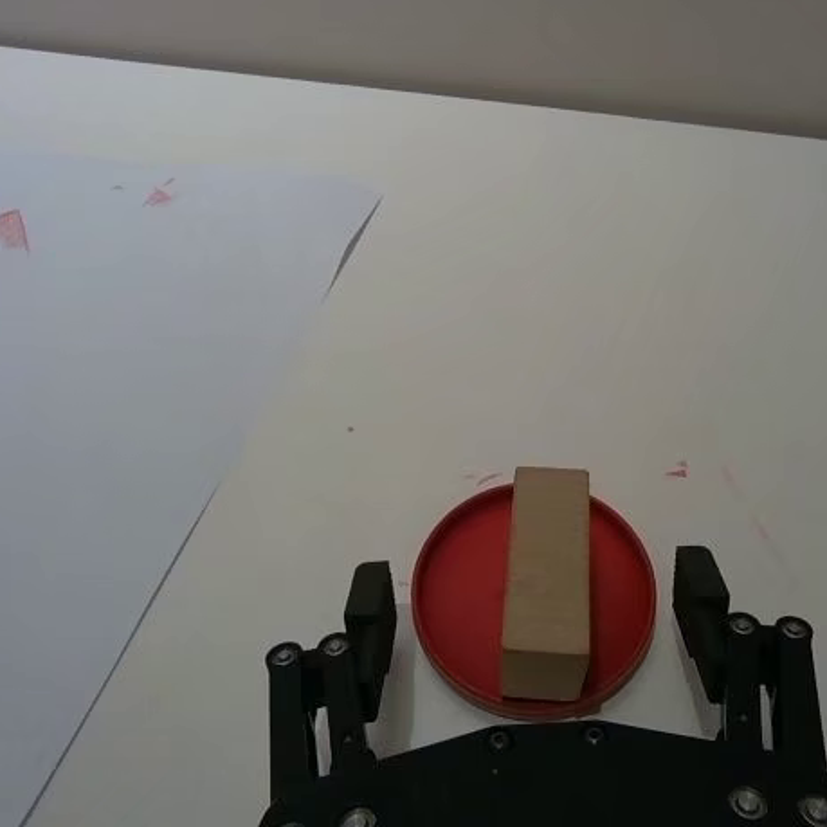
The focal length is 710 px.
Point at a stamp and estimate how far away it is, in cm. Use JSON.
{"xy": [546, 575], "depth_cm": 16.6}
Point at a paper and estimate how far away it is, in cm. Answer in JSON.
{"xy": [105, 413], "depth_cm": 23.6}
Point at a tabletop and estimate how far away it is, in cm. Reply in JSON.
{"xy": [806, 285], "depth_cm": 28.3}
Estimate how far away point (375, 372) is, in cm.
25.3
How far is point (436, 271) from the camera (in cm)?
28.7
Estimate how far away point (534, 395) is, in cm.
24.7
